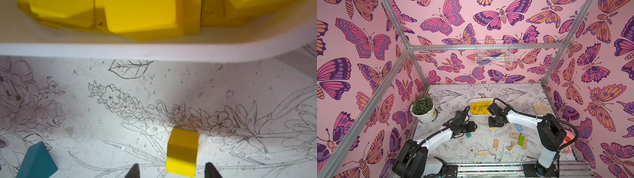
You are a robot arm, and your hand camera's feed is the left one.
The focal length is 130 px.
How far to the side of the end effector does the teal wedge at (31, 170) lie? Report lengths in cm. It's 16.3 centimeters to the left.
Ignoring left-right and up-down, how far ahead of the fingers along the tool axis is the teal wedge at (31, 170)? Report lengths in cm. 3.8 centimeters ahead.
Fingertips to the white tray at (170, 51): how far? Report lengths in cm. My estimate: 8.0 centimeters.
